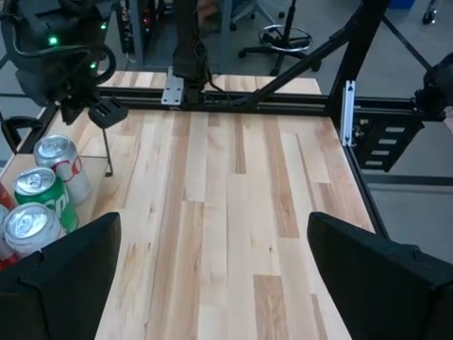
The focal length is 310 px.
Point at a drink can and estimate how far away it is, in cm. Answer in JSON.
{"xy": [55, 150], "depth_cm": 47.1}
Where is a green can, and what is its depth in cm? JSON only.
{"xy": [38, 184], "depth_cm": 42.0}
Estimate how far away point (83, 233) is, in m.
0.09
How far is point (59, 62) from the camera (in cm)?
35.5
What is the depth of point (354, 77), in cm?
71.4
